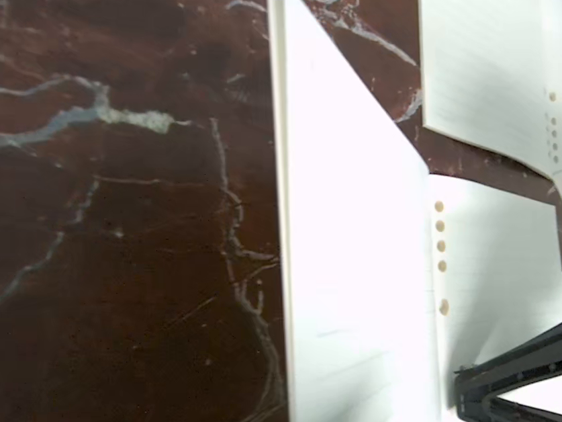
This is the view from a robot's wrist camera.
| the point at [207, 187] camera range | 0.160 m |
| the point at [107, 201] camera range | 0.144 m |
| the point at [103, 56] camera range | 0.150 m |
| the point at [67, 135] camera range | 0.142 m |
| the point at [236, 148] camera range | 0.168 m |
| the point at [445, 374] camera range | 0.204 m |
